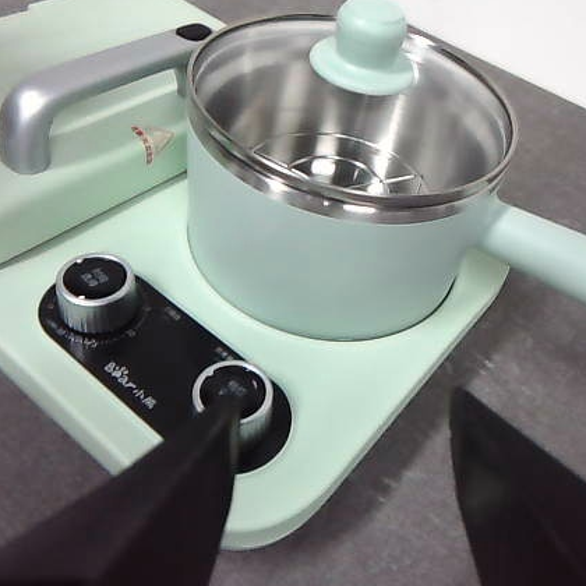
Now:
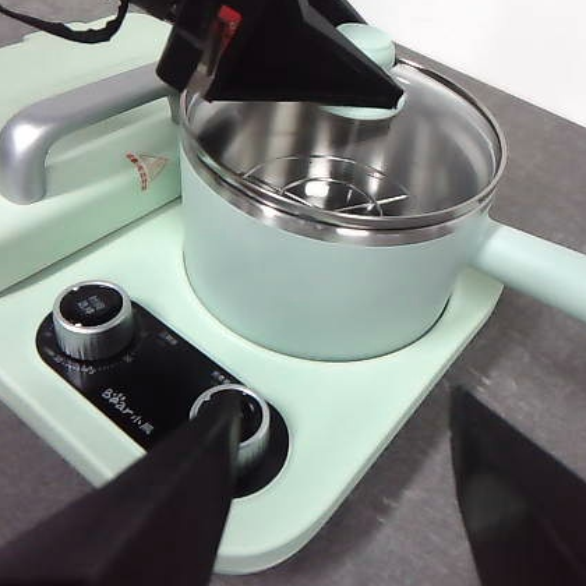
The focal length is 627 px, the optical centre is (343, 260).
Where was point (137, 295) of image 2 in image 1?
[141, 269]
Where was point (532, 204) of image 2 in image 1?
[538, 188]
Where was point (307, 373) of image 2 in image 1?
[311, 351]
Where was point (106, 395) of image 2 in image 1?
[109, 369]
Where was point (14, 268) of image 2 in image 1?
[17, 239]
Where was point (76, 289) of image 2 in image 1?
[79, 261]
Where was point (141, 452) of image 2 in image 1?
[143, 426]
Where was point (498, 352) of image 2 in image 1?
[501, 336]
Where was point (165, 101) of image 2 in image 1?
[172, 73]
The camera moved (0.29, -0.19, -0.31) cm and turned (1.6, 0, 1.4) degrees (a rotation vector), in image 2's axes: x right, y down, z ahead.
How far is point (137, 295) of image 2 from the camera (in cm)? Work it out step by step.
Match in image 1: (141, 269)
Lens distortion: small
Without the rotation = (141, 269) rotated by (-1.6, 0, -1.4) degrees = (141, 291)
Shift in x = 141 - 137 = 4 px, too small to triangulate
Depth ≈ 32.0 cm
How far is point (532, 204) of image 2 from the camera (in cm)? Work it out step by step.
Match in image 1: (538, 188)
Lens distortion: small
Without the rotation = (538, 188) rotated by (-1.6, 0, -1.4) degrees = (536, 201)
Shift in x = 536 - 532 = 4 px, too small to triangulate
Depth ≈ 53.8 cm
